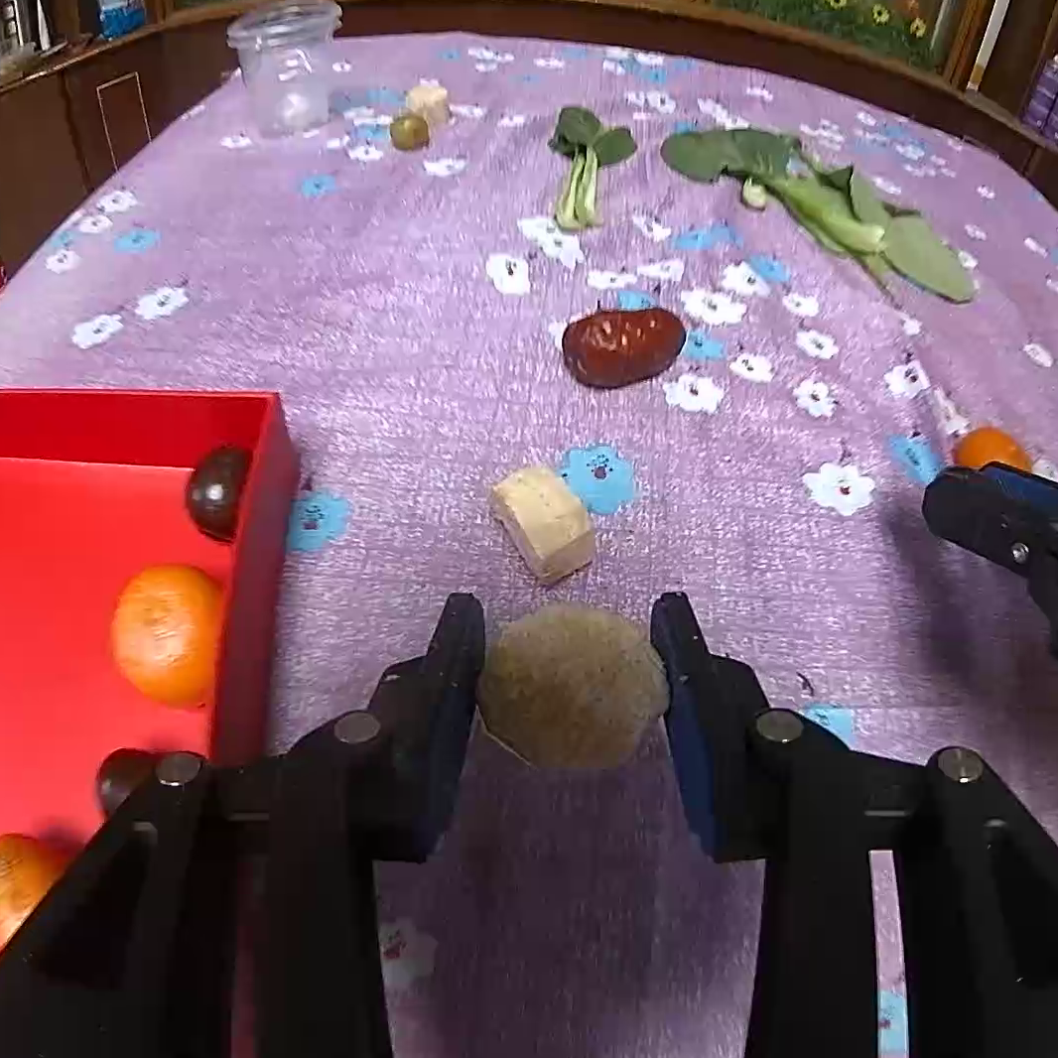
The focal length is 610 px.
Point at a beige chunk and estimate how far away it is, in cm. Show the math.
Position in the image: (543, 523)
Edge pixels: (514, 471), (577, 571)
Apparent size = sqrt((577 - 514)^2 + (571 - 471)^2) = 118 px
True size ≈ 3.0 cm
Depth = focal length * true size / apparent size = 610 * 3.0 / 118 = 15.5 cm
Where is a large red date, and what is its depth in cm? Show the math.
Position in the image: (621, 345)
Edge pixels: (622, 310), (626, 386)
Apparent size = sqrt((626 - 622)^2 + (386 - 310)^2) = 76 px
True size ≈ 2.6 cm
Depth = focal length * true size / apparent size = 610 * 2.6 / 76 = 20.9 cm
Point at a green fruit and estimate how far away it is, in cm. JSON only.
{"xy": [409, 130], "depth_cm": 31.5}
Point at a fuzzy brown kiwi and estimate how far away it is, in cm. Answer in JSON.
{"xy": [571, 698], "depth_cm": 9.9}
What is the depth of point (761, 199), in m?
0.315
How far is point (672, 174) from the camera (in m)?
0.335
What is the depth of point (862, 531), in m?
0.186
